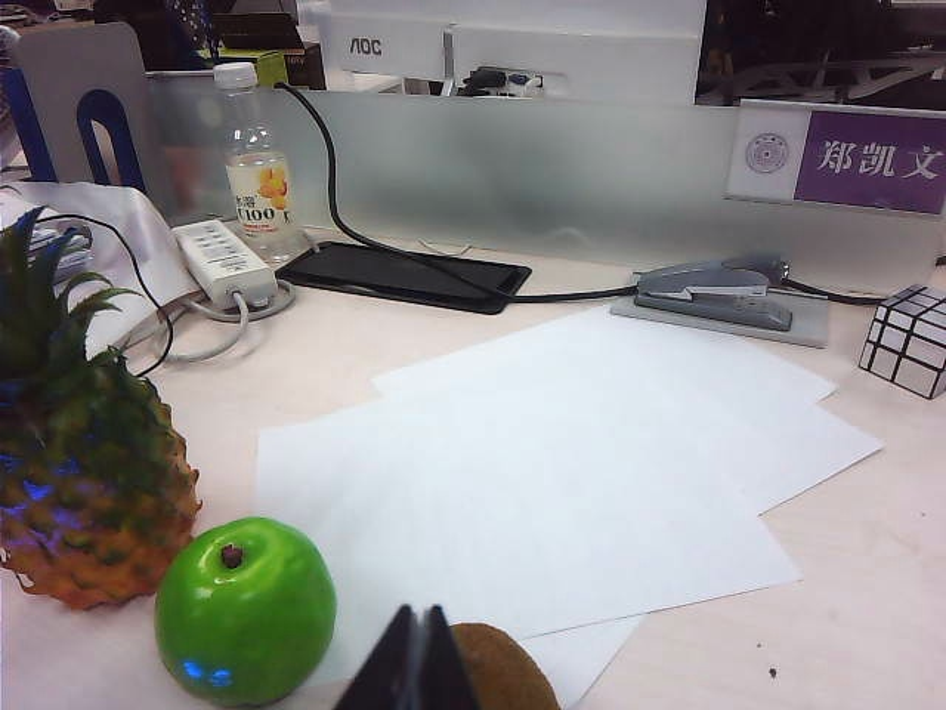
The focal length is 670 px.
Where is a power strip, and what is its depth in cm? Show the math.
Location: (223, 262)
Endpoints: (197, 283), (248, 247)
Size in the image = √((248 − 197)² + (283 − 247)²) = 62 px
Physical size ≈ 6.3 cm
Distance = focal length × physical size / size in the image = 670 × 6.3 / 62 = 68.1 cm
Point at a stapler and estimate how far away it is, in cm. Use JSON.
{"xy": [717, 290], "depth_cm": 59.2}
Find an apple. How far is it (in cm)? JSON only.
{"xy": [244, 610], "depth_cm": 28.2}
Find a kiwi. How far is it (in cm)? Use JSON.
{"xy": [510, 670], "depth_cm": 27.2}
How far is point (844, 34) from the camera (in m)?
0.735
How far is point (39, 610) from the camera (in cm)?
36.0
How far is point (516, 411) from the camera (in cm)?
49.6
